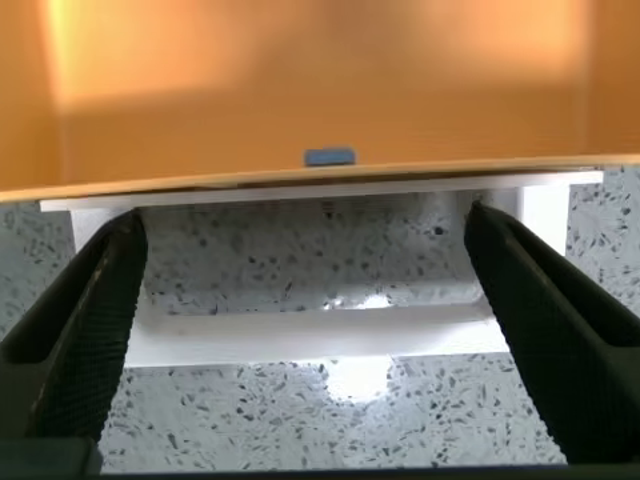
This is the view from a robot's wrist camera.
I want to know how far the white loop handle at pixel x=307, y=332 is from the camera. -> 0.147 m
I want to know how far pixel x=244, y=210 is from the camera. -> 0.164 m
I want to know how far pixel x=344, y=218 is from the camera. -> 0.168 m
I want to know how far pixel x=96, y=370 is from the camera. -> 0.079 m
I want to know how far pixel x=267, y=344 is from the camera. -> 0.147 m
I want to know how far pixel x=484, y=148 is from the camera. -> 0.156 m
